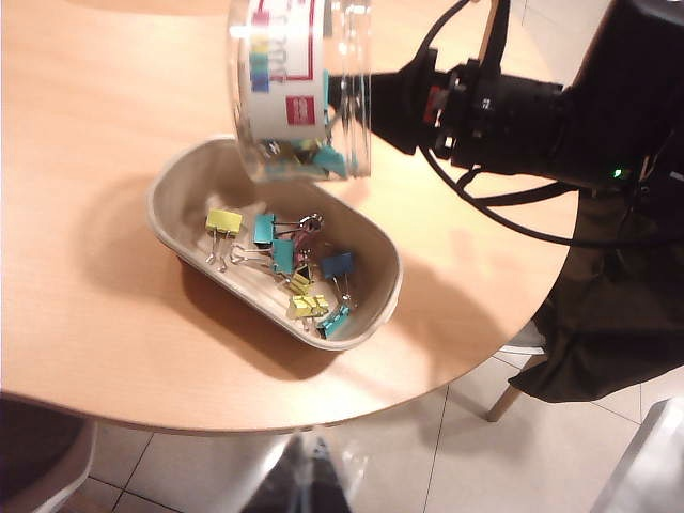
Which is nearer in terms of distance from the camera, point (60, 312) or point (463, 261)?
point (60, 312)

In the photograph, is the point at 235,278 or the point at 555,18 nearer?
the point at 235,278

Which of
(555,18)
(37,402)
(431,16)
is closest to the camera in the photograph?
(37,402)

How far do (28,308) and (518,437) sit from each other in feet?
3.795

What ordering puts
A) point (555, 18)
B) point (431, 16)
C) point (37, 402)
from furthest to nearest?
point (555, 18)
point (431, 16)
point (37, 402)

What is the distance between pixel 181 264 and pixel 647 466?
438 mm

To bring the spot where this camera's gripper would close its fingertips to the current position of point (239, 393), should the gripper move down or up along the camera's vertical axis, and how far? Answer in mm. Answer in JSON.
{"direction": "down", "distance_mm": 57}

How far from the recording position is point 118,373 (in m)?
0.319

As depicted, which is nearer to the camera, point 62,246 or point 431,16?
point 62,246

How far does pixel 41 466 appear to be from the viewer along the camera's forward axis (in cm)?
52.4

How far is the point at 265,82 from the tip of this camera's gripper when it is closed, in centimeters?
19.3

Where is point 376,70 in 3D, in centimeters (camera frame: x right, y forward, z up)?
(2.9, 54.1, 20.9)

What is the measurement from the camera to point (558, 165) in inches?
11.14

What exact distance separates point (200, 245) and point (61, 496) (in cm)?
26.0

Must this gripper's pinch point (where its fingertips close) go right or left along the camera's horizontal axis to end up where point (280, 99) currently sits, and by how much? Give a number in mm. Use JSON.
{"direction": "left", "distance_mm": 26}

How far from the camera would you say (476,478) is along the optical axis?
3.687ft

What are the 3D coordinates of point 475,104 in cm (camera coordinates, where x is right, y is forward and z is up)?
(7.0, 27.5, 8.7)

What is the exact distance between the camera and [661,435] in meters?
0.452

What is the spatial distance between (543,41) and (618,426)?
1.593m

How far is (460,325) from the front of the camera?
1.390ft

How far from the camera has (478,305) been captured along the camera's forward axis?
44.0 centimetres

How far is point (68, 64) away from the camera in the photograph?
0.414 m

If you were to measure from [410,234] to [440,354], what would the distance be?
0.376ft

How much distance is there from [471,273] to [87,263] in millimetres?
319

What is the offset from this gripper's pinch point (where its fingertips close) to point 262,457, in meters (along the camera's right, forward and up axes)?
(-0.181, 0.949, -0.391)

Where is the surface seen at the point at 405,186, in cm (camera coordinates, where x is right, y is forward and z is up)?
(5.4, 47.8, 7.0)

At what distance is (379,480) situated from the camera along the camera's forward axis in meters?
1.062
